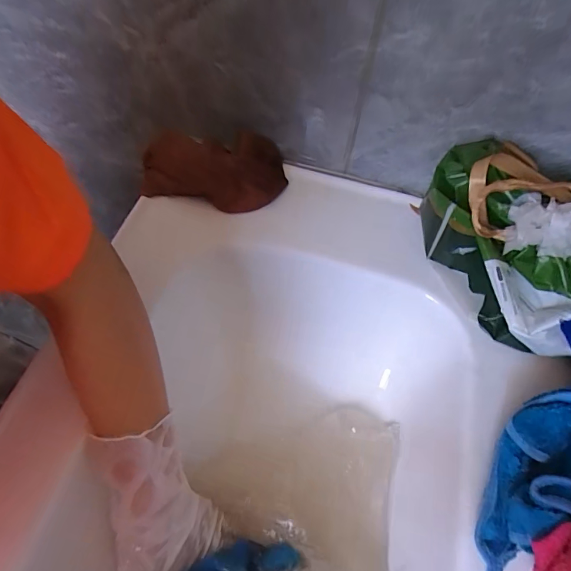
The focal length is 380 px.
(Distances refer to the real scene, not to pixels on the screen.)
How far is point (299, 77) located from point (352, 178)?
12.4cm

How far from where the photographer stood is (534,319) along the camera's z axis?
0.31 meters

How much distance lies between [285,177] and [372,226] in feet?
0.38

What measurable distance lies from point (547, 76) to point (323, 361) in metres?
0.33

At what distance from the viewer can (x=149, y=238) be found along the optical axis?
1.302 feet

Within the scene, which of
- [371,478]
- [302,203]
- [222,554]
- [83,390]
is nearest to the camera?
[83,390]

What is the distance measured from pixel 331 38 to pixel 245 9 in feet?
0.25

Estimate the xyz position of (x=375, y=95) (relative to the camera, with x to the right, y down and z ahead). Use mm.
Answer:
(86, -180, 361)

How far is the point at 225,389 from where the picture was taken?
0.44 m

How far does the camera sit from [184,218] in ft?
1.33

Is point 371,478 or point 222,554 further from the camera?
point 371,478

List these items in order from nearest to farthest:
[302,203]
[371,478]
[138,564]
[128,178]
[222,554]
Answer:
[138,564]
[222,554]
[371,478]
[302,203]
[128,178]

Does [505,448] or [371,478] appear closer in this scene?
[505,448]

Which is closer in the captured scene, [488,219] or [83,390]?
[83,390]

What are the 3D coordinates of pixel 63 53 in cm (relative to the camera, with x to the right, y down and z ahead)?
(-23.7, -24.7, 41.8)

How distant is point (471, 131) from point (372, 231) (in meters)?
0.14

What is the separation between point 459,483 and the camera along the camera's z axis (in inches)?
14.04

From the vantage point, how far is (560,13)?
0.27m

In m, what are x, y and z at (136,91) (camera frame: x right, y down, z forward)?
(-0.165, -0.216, 0.434)

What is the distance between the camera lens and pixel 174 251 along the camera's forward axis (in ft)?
1.31

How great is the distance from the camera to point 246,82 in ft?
1.28

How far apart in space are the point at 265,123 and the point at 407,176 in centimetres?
16.7

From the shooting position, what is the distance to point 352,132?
399 mm
